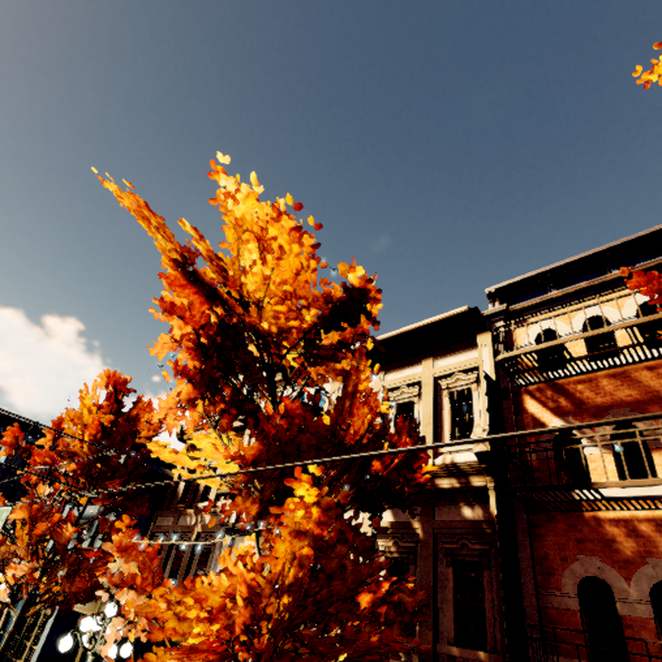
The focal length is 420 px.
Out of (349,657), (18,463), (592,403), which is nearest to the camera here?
(349,657)

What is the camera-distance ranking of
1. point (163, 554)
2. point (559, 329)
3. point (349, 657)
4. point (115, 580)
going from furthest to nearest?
point (163, 554)
point (559, 329)
point (115, 580)
point (349, 657)

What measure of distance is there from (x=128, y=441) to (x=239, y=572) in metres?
12.7

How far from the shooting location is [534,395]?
9248 mm

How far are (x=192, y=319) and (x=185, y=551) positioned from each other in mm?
11588

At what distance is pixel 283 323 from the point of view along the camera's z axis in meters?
7.00

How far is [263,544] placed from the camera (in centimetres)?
632

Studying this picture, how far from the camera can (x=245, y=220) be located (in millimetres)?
6339

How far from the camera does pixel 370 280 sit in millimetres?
6121

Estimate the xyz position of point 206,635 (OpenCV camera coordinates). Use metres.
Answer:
(-1.27, 3.07, 4.18)

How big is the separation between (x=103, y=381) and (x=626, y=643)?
657 inches

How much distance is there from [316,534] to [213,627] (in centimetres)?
173

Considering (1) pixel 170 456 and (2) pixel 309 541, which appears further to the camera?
(1) pixel 170 456

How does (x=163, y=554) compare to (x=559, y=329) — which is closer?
(x=559, y=329)

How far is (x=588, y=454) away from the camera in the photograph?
799cm

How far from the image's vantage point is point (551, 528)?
7.76m

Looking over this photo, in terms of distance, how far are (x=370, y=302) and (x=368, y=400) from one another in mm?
1748

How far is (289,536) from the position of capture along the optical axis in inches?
199

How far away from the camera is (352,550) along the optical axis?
5302mm

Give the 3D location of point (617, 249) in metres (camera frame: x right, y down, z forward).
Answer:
(6.31, -1.81, 9.50)

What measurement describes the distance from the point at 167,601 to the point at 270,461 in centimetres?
289

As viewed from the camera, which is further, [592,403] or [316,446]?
[592,403]

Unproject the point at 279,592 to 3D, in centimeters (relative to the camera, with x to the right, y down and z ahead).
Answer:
(-62, 309, 494)
